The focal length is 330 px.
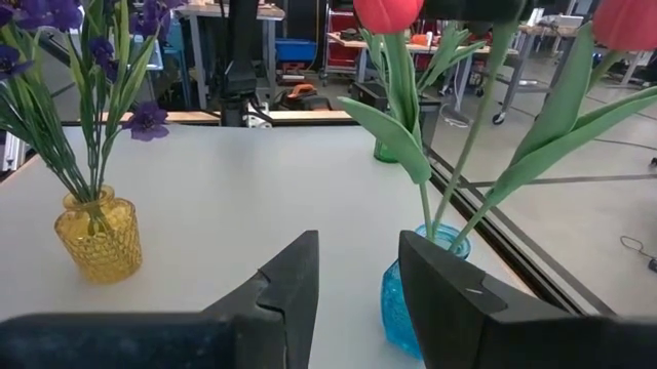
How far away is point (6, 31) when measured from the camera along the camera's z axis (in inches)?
8.03

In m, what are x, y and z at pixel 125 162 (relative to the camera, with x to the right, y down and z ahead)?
(-0.368, -0.044, 0.593)

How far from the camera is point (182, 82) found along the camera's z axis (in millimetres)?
2773

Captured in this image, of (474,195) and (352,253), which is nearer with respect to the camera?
(352,253)

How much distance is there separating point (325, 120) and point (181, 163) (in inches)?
14.46

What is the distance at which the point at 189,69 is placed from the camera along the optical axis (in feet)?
9.139

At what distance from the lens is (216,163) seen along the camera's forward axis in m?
0.613

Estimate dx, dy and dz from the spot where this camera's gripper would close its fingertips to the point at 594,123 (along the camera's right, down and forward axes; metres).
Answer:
(0.122, -0.050, 0.055)

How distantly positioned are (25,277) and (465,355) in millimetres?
482

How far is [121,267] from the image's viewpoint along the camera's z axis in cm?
36.5

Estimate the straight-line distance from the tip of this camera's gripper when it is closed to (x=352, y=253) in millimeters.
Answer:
339

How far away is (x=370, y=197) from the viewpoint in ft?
1.845

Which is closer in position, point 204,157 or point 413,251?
point 413,251

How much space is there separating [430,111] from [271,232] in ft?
7.079

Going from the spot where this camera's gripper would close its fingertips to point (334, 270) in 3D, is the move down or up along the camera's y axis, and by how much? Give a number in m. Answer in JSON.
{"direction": "down", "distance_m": 0.085}

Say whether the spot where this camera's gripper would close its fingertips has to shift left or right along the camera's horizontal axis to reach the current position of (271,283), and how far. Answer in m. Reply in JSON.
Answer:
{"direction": "left", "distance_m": 0.023}

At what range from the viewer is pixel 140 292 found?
361 millimetres

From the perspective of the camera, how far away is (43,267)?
0.382 m

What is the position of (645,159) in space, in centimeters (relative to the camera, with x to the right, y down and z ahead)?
(296.7, -25.8, 308.8)

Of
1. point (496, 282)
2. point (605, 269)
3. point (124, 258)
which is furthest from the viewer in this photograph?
point (605, 269)

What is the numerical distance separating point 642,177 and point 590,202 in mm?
878

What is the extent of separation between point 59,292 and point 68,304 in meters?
0.025

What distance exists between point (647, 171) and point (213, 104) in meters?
3.665

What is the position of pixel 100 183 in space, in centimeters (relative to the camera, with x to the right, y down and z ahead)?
(-23.1, -0.3, 33.0)

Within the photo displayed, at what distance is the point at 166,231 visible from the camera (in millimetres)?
450

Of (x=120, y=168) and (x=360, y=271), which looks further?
(x=120, y=168)

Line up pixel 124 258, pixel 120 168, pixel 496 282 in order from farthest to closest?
pixel 120 168, pixel 124 258, pixel 496 282
